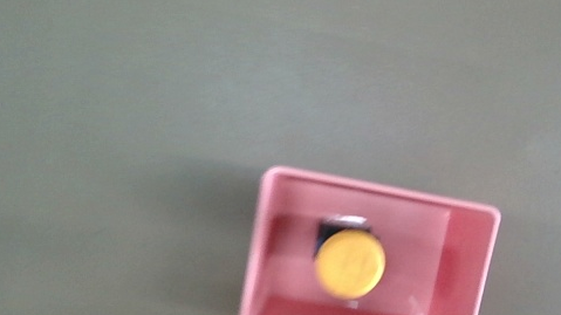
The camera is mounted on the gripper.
Operator: Let me know the depth of the pink box @ 473,267. Use cm. Roughly is fine.
Robot: The pink box @ 473,267 appears at a camera distance of 29 cm.
Operator: Let me know the depth of the yellow cap @ 349,264. Use cm. Roughly is fine.
Robot: The yellow cap @ 349,264 appears at a camera distance of 26 cm.
Operator: Give your best guess for how wide the yellow cap @ 349,264 is. Use cm. Roughly is fine.
Robot: A gripper closing on the yellow cap @ 349,264 needs an opening of about 4 cm.
Operator: Straight-line distance, the yellow cap @ 349,264 to the pink box @ 473,267? Use cm. Roughly is fine.
Robot: The estimated distance from the pink box @ 473,267 to the yellow cap @ 349,264 is 9 cm.
